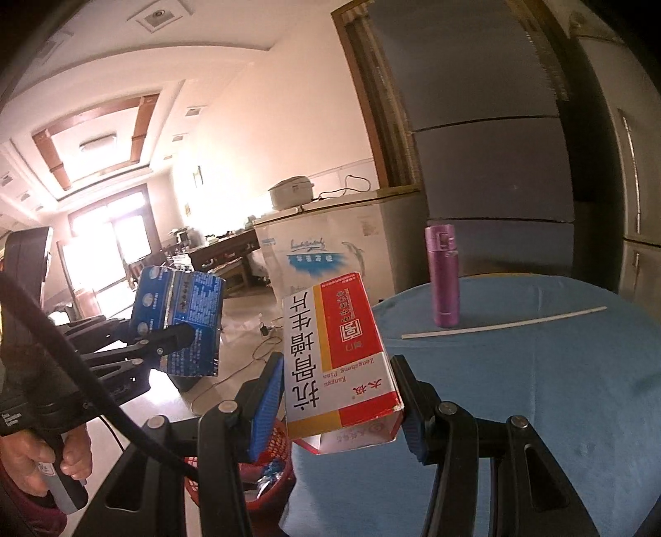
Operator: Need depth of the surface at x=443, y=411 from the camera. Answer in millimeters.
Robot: 74 millimeters
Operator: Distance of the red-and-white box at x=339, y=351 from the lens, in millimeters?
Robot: 107 millimeters
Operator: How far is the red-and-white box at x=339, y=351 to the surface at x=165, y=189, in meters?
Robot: 6.211 meters
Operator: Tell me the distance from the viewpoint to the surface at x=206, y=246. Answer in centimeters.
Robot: 212.5 centimeters
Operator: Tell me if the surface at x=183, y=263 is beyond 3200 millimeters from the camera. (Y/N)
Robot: N
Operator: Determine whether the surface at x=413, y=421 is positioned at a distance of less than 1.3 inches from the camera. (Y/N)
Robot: N
